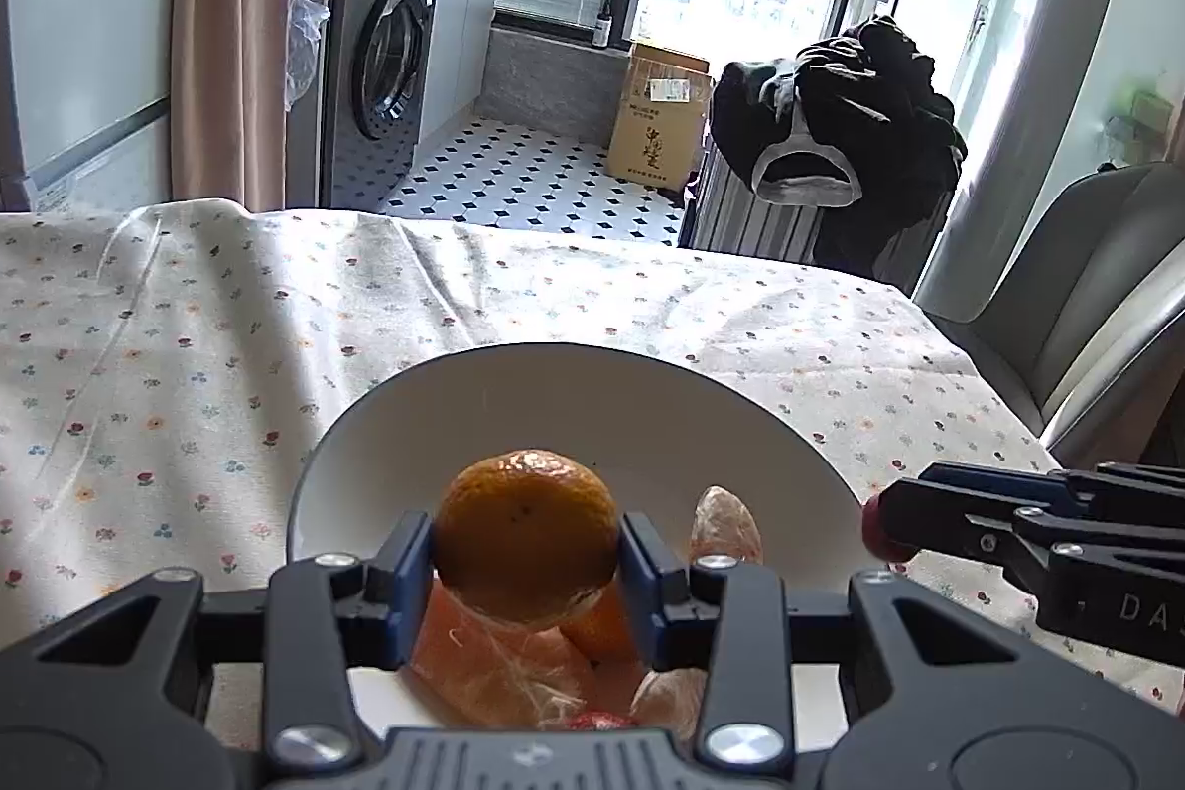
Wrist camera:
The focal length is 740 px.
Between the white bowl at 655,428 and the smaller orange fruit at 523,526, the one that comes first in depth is the smaller orange fruit.
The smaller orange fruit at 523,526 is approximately 1.3 in in width.
